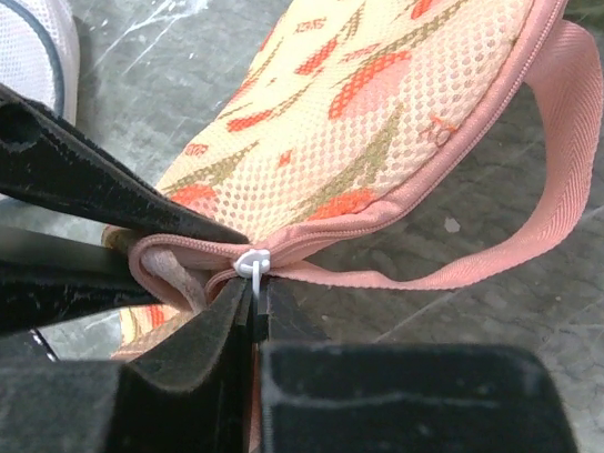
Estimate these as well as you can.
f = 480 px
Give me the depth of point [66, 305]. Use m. 0.105
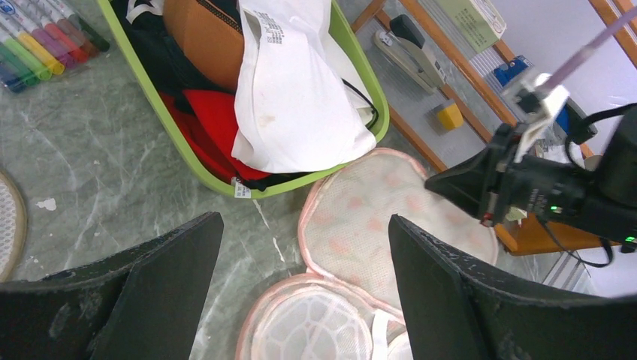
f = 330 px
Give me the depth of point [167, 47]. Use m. 0.307
